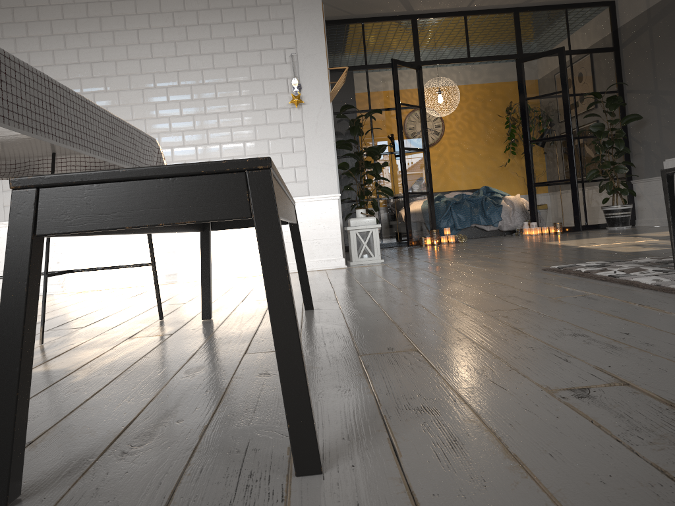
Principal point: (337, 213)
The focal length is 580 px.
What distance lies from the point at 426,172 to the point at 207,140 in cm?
358

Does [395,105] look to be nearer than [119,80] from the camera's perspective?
No

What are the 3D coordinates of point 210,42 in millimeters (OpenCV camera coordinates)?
(-1013, -1363, 4657)

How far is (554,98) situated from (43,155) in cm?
642

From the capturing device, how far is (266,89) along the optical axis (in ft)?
15.3

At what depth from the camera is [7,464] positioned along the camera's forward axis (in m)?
0.80

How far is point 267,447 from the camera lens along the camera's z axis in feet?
3.04

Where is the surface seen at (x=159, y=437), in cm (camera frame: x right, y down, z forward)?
(-31, 39, 102)

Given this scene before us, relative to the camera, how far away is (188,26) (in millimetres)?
4658

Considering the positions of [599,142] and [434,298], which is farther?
[599,142]

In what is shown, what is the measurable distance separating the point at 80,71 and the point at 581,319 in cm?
422

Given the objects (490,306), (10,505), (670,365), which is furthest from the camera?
(490,306)

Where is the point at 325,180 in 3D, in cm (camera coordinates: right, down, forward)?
(-10, -26, 468)

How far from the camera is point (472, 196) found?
27.8ft

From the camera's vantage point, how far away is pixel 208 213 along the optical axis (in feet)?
2.86

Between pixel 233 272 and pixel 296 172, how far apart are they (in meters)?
0.94

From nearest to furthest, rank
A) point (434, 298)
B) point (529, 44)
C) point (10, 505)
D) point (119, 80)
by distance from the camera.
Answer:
point (10, 505)
point (434, 298)
point (119, 80)
point (529, 44)

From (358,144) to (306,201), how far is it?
2.45m

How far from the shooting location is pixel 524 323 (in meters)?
1.76

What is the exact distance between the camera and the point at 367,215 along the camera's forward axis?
496 cm

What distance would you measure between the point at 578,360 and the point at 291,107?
3.70 m

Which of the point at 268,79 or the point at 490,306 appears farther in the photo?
the point at 268,79

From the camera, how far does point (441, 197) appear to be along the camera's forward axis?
334 inches
